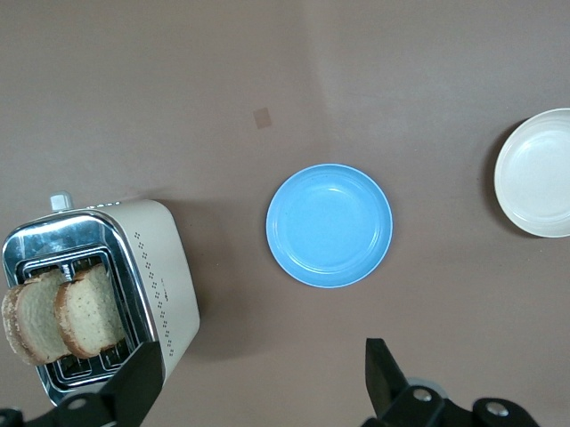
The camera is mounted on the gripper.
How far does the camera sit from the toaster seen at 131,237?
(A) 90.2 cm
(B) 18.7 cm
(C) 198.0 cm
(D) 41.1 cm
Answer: D
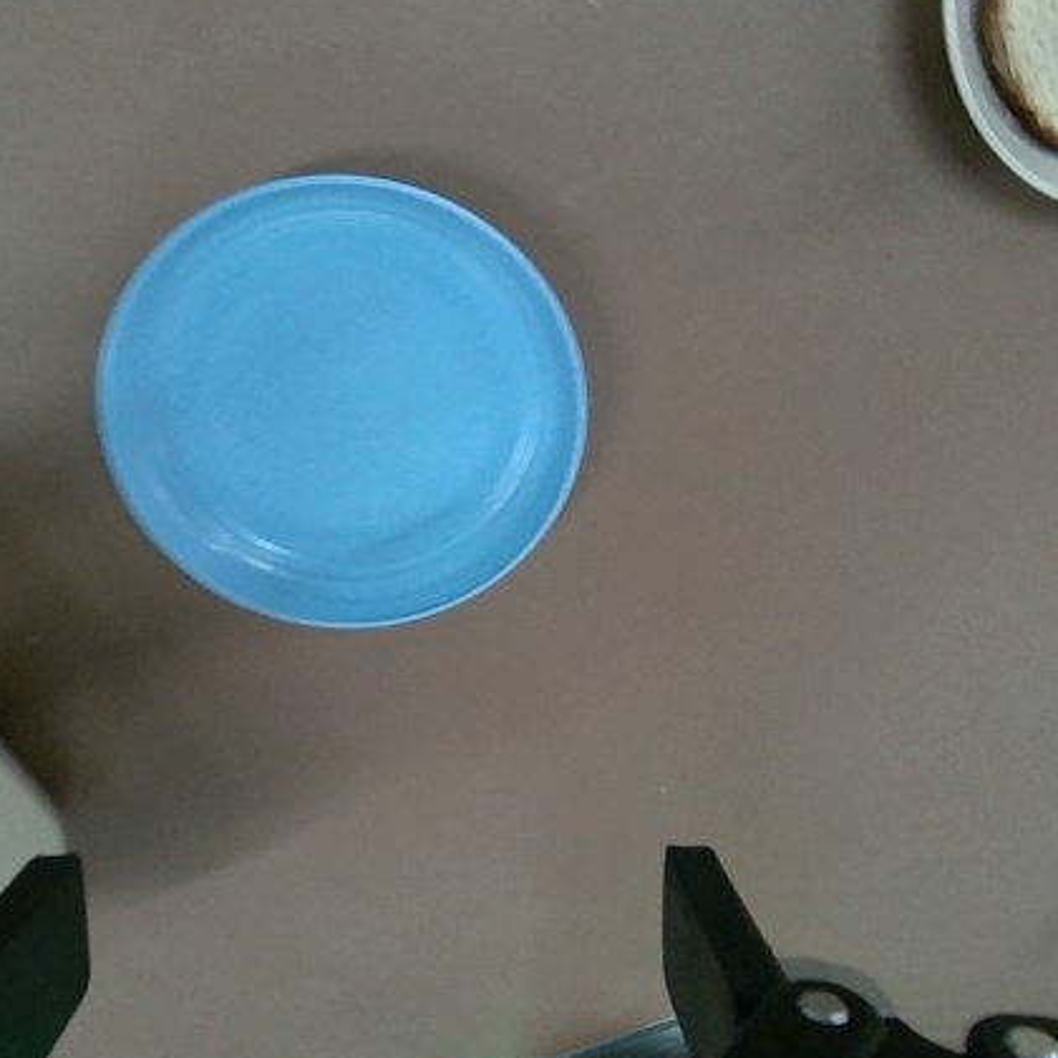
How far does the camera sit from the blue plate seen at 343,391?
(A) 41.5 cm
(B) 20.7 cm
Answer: A
